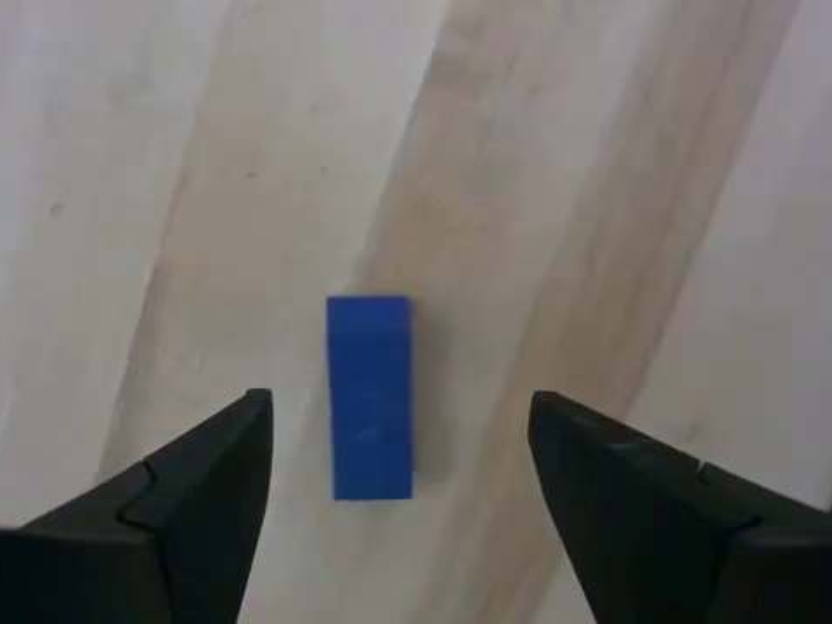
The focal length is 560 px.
**Question:** I'd like to know the width of the blue block at (371, 397). If it isn't there, say "can't see it".
**Answer:** 2.1 centimetres

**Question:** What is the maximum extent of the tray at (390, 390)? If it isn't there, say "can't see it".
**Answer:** can't see it

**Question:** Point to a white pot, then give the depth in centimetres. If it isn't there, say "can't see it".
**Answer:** can't see it

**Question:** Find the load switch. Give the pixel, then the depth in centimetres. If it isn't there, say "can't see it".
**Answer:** can't see it

